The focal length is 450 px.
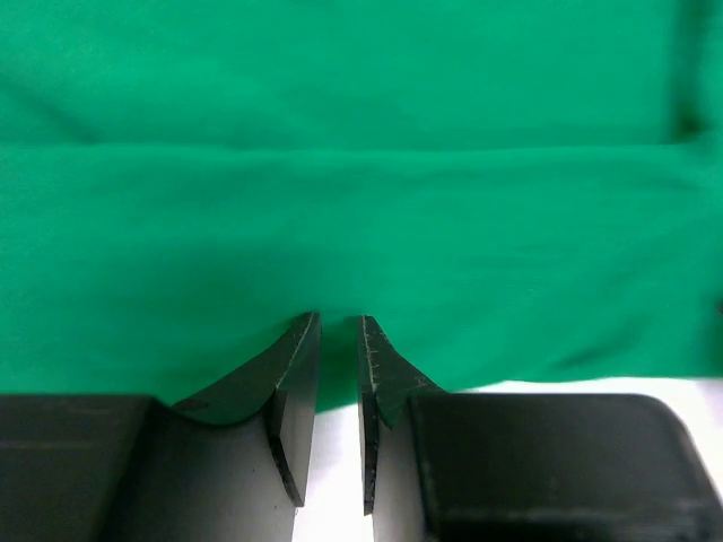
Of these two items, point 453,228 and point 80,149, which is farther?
point 453,228

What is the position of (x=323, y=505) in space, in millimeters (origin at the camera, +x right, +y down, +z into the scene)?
(-11, 86, 165)

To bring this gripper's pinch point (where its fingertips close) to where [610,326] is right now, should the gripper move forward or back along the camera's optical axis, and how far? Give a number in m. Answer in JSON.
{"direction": "forward", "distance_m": 0.021}

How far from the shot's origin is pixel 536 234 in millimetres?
157

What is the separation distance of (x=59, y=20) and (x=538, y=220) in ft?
0.505

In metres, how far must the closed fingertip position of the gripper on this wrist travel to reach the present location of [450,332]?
0.042

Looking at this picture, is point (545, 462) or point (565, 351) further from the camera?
point (565, 351)

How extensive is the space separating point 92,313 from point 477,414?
0.429 feet

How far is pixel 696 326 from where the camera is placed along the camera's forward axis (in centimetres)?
17.9

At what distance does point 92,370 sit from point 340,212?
0.091m

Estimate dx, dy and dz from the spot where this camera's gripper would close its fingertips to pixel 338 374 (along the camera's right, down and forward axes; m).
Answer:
(0.000, 0.018, 0.006)

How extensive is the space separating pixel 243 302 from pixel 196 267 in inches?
0.73

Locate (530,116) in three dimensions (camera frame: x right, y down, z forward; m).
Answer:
(0.061, -0.054, 0.151)

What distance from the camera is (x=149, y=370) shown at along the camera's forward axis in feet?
0.457

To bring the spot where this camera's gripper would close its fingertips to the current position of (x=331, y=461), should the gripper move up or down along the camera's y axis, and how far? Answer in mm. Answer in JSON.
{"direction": "down", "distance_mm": 52}

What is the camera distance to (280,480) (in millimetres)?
86

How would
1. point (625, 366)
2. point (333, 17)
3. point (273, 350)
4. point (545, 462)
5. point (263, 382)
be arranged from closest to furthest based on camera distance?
point (545, 462)
point (263, 382)
point (273, 350)
point (333, 17)
point (625, 366)

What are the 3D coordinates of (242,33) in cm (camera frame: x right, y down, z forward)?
(-3.1, -6.8, 12.4)

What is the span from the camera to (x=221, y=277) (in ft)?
0.457

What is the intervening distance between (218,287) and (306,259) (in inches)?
1.15

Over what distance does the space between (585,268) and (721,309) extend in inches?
2.68

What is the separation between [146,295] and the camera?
13.4 centimetres

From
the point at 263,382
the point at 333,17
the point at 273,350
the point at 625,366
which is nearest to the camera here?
the point at 263,382

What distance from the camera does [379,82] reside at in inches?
5.42

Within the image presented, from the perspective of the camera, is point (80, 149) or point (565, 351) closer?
point (80, 149)

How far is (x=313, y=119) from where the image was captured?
13.5cm

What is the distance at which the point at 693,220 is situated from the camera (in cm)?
16.6
